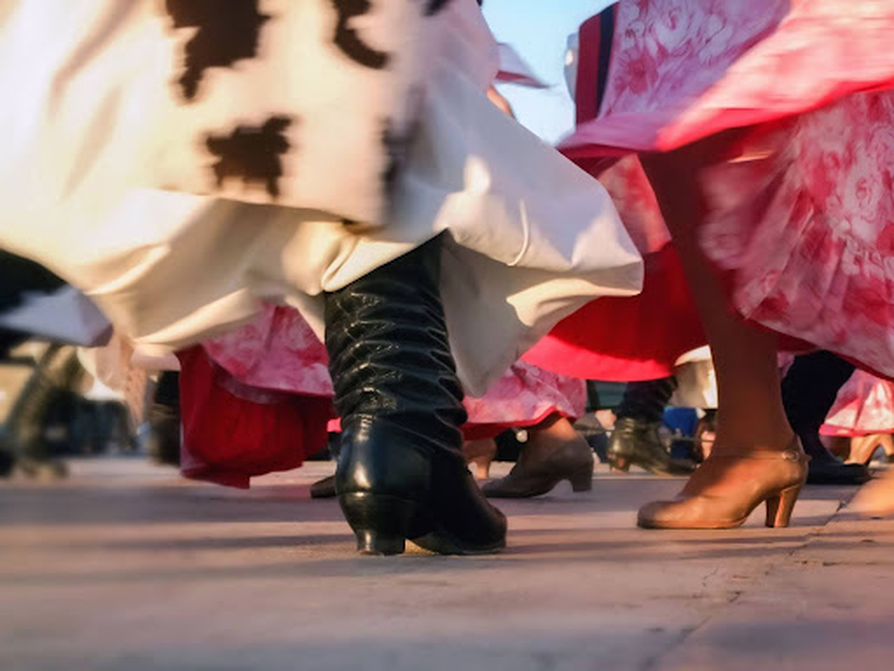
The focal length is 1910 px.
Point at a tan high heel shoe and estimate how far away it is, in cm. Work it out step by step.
Position in the image: (734, 491)
Edge pixels: (639, 521), (805, 467)
Apparent span = √((805 − 639)² + (521 − 467)²) = 175 px
Physical span ≈ 21.8 cm
Depth = focal length × physical span ÷ apparent span = 1910 × 21.8 ÷ 175 = 237.9 cm
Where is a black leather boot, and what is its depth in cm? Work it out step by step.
Position in the image: (404, 416)
Edge pixels: (379, 269), (428, 549)
Apparent span = √((428 − 379)² + (549 − 269)²) = 284 px
Physical span ≈ 28.4 cm
Depth = focal length × physical span ÷ apparent span = 1910 × 28.4 ÷ 284 = 191.0 cm
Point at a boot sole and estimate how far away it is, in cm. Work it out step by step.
Position in the image: (402, 526)
Edge pixels: (343, 511), (498, 551)
Apparent span = √((498 − 343)² + (551 − 511)²) = 160 px
Physical span ≈ 15.9 cm
Depth = focal length × physical span ÷ apparent span = 1910 × 15.9 ÷ 160 = 189.8 cm
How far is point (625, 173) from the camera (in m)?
2.653
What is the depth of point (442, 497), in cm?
193.4
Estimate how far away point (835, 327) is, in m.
2.357
